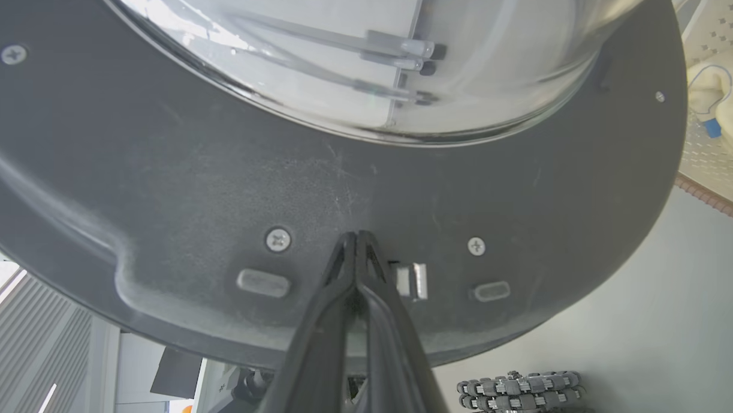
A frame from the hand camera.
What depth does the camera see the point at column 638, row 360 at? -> It's about 40.8 centimeters away.
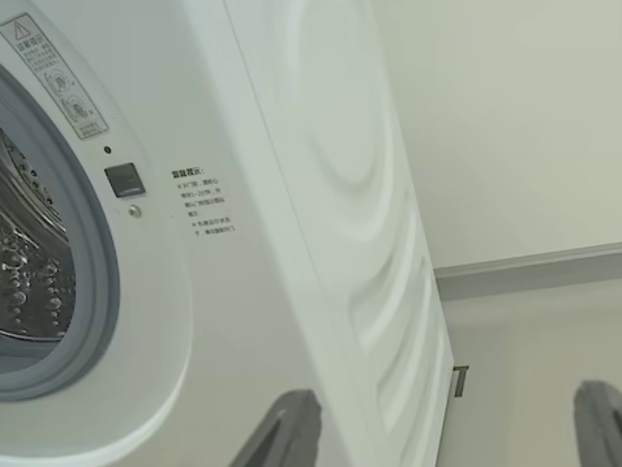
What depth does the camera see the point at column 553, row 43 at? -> It's about 91.9 centimeters away.
